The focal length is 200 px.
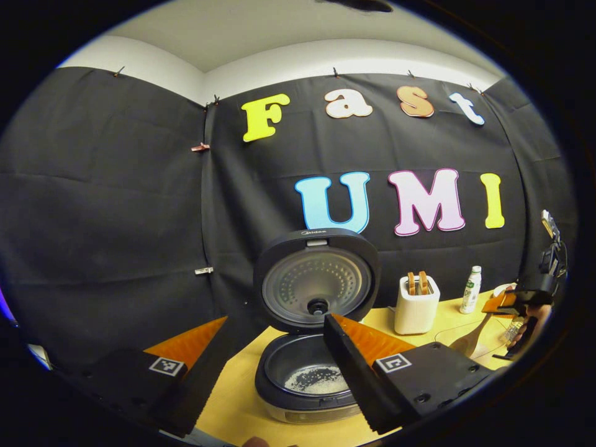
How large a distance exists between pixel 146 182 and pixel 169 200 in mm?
148

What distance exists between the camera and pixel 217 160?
97.8 centimetres

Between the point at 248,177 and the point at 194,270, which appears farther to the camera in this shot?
the point at 248,177

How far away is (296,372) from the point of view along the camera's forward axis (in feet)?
1.06

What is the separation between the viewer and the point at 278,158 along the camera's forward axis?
35.87 inches

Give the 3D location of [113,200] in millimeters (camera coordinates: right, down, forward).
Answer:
(-669, -99, 487)

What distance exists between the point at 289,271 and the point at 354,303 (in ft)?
0.53

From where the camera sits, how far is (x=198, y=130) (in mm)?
954

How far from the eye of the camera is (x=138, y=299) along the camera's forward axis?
0.52 meters

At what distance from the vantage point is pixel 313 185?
87.6 centimetres

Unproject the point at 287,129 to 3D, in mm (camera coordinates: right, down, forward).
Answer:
(-43, -544, 909)

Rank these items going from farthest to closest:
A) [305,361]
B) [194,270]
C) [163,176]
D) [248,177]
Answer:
[248,177] > [194,270] > [163,176] > [305,361]

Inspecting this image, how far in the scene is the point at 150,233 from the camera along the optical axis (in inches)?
25.17

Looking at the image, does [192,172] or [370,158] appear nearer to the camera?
[370,158]

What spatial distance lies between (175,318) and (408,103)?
1.63 metres

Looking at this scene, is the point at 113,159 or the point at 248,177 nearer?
the point at 113,159

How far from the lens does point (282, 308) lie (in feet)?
1.22

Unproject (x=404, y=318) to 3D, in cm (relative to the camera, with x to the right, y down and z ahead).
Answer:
(34.1, 32.9, 48.7)

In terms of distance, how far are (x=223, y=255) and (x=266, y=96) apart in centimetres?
106.1

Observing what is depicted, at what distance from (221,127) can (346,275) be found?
1.12 metres

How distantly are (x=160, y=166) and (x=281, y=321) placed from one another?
86.3 cm

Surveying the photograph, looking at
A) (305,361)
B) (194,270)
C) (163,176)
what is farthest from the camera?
(194,270)

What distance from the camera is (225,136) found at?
3.203 feet
